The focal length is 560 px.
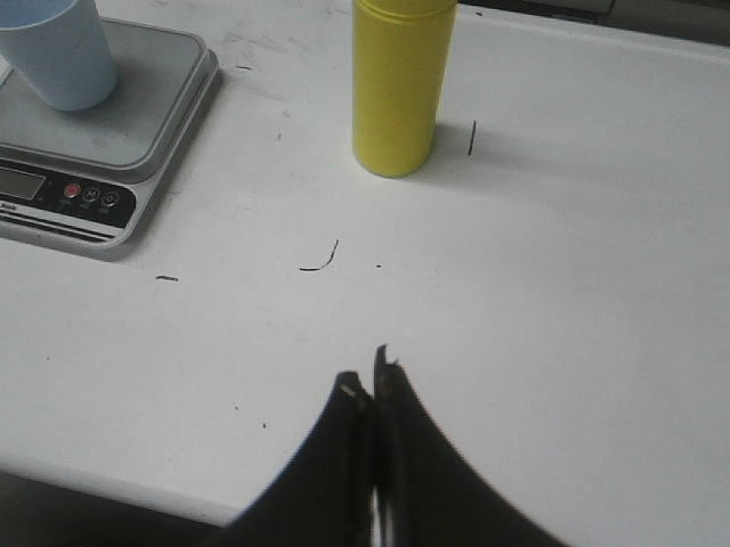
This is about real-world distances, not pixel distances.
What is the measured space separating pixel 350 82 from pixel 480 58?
122 mm

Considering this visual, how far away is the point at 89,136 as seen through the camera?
1.361 ft

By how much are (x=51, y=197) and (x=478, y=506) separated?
418 millimetres

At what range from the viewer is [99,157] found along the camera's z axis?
16.02 inches

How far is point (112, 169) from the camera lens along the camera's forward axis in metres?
0.405

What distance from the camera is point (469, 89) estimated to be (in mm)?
495

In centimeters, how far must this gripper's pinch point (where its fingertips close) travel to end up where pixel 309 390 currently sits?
24.7

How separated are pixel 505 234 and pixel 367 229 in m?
0.103

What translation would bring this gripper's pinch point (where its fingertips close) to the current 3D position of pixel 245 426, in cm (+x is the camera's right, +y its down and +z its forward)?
(-7.3, 6.9, 22.6)

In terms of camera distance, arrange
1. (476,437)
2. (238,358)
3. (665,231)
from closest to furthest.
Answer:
(476,437) < (238,358) < (665,231)

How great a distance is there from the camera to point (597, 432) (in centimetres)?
34.4

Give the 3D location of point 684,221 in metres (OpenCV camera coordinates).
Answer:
(0.244, -0.029, 0.427)

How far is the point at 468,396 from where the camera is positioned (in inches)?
14.01

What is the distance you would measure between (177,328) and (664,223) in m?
0.361

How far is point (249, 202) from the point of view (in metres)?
0.429

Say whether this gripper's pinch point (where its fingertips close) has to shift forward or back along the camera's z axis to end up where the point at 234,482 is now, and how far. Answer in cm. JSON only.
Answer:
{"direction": "forward", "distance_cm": 21.0}

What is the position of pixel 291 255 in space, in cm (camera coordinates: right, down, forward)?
(-5.1, -0.3, 40.6)

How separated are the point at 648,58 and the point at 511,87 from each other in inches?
5.31

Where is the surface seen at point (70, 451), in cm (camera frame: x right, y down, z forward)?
(-17.1, 11.3, 33.3)

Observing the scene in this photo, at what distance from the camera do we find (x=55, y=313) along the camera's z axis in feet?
1.240

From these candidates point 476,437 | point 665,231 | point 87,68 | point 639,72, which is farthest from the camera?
point 639,72

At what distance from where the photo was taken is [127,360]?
0.364 meters

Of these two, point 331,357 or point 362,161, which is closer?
point 331,357

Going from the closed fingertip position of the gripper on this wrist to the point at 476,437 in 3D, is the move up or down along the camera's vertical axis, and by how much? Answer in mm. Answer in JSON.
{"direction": "down", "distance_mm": 75}

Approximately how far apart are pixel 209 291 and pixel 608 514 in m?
0.283

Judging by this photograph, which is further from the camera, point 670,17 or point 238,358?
point 670,17

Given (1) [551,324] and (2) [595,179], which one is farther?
(2) [595,179]
